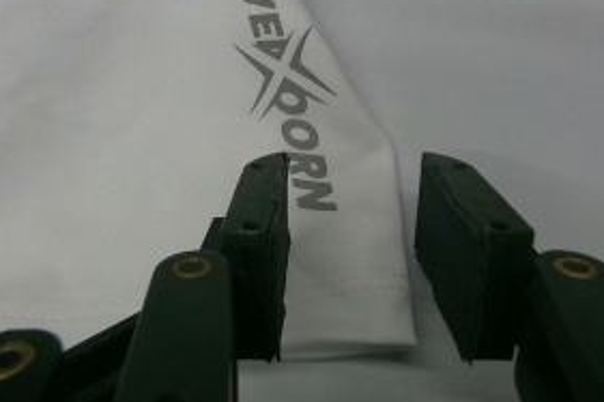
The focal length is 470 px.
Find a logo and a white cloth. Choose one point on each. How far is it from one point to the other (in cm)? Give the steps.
Logo: pixel (293, 91), depth ≈ 14.6 cm
White cloth: pixel (138, 72), depth ≈ 15.8 cm
Offset in the image plane ≈ 5.4 cm
Depth offset = 15.8 − 14.6 = 1.2 cm
Total distance = √(offset in the image plane² + depth offset²) = √(5.4² + 1.2²) = 5.5 cm
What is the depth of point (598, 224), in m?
0.119
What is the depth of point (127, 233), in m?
0.140
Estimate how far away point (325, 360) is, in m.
0.104
